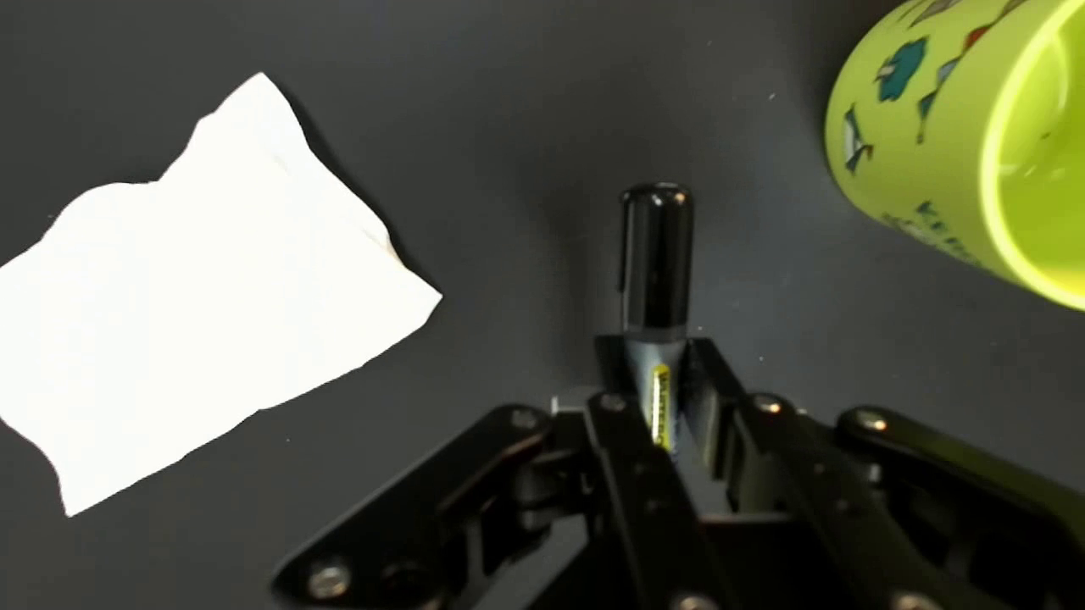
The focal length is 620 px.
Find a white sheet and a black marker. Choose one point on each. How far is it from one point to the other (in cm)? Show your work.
White sheet: at (204, 296), depth ~ 25.1 cm
Black marker: at (658, 309), depth ~ 16.1 cm
Offset across the image ~ 16.7 cm
Depth offset = 25.1 - 16.1 = 9.0 cm
Distance = sqrt(offset across the image**2 + depth offset**2) = sqrt(16.7**2 + 9.0**2) = 19.0 cm
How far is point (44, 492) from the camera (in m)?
0.288
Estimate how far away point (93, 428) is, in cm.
27.4
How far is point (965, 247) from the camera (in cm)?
16.6
